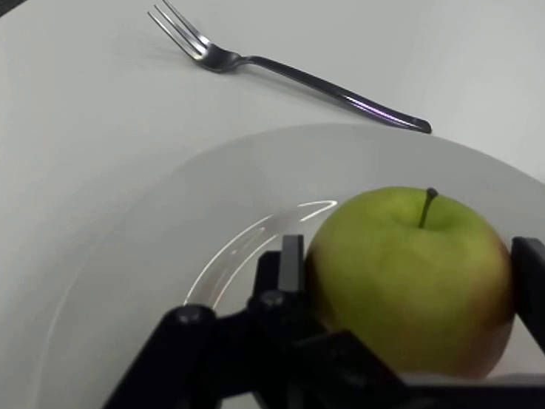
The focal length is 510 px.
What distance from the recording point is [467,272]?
13.9 cm

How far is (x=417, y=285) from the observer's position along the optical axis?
0.14m

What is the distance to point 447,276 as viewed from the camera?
137mm

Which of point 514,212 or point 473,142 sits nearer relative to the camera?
point 514,212

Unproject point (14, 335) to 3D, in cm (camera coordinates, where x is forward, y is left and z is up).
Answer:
(20.0, 9.7, -5.0)

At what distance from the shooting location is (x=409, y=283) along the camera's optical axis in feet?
0.45

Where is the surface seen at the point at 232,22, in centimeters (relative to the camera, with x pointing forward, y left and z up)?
(36.4, 2.8, 13.0)

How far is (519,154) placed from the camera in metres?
0.31

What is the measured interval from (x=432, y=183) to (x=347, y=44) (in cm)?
15.7

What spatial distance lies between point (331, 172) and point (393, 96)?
11.8cm

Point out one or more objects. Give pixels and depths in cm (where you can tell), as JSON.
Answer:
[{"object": "apple", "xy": [411, 289], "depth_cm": 13.5}, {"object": "plate", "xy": [352, 150]}]

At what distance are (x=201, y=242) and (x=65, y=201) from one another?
0.07 meters

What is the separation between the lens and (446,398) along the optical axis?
0.274ft

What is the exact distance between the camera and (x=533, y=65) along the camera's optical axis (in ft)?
1.27

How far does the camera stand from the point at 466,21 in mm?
422

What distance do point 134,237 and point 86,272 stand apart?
0.074 feet

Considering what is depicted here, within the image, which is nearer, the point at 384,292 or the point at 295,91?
the point at 384,292

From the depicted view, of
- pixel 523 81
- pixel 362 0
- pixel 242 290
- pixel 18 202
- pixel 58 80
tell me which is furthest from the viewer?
pixel 362 0
